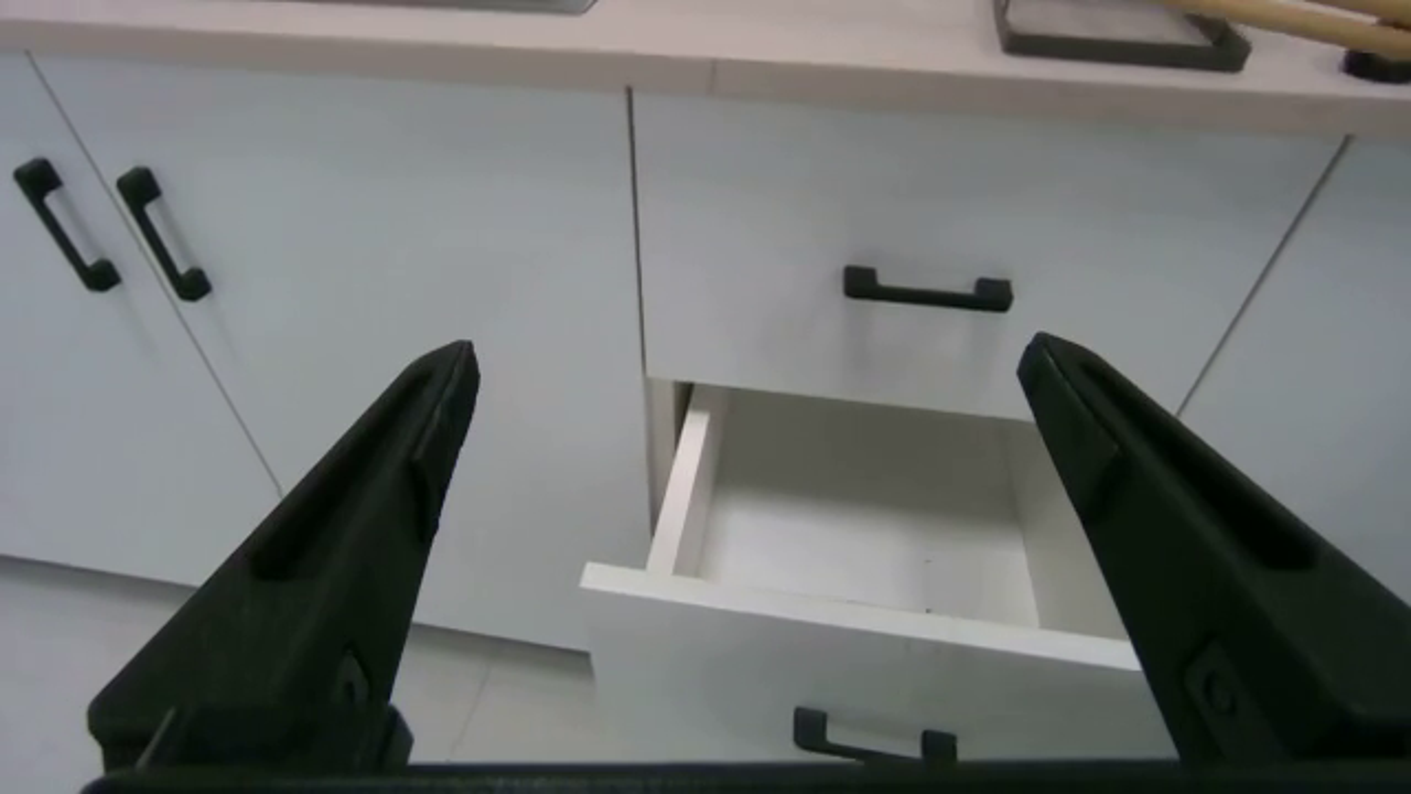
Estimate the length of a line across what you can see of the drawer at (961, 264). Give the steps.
Actual size: about 36.6 cm
Edge pixels: (642, 243), (1253, 284)
Apparent size = sqrt((1253 - 642)^2 + (284 - 243)^2) = 612 px
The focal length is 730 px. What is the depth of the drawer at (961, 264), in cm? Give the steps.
Distance = focal length * actual size / apparent size = 730 * 36.6 / 612 = 43.7 cm
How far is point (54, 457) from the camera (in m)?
0.734
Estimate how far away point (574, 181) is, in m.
0.444
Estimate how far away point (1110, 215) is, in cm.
41.0
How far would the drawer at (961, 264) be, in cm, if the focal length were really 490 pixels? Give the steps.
Distance = focal length * actual size / apparent size = 490 * 36.6 / 612 = 29.3 cm
